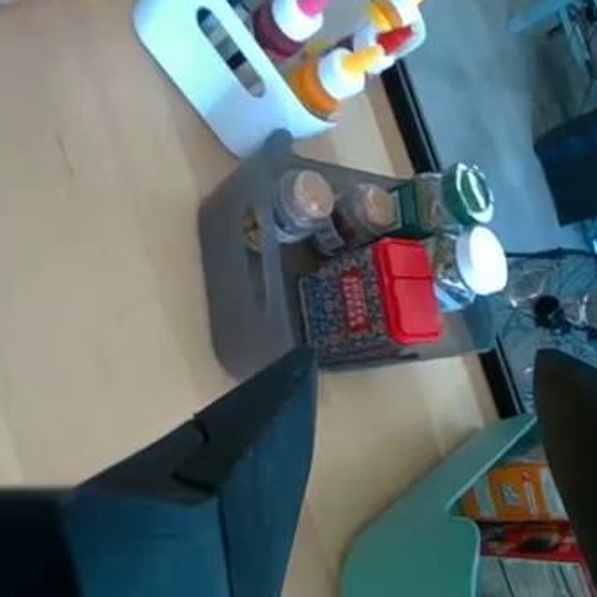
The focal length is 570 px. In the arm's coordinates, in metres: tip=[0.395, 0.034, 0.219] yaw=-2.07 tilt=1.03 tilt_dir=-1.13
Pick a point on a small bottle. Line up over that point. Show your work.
Small bottle: at (329, 78)
Going straight down, the gripper lands at: (46, 456)
Gap right in the picture ~ 0.083 m
Gap up in the picture ~ 0.217 m
Picture right, in the arm's axes = (cos(yaw), sin(yaw)) = (cos(-2.07), sin(-2.07)) = (-0.479, -0.878)
Picture up, in the arm's axes = (-sin(yaw), cos(yaw)) = (0.878, -0.479)
Move = gap right * picture right + gap up * picture up = 0.083 * (-0.479, -0.878) + 0.217 * (0.878, -0.479) = (0.151, -0.177) m
Target = tip + move = (0.395, 0.034) + (0.151, -0.177) = (0.546, -0.143) m
Length of the move = sqrt(0.151**2 + (-0.177)**2) = 0.233 m
Lined up before moving (within 0.02 m)? 0.233 >= 0.02, so no
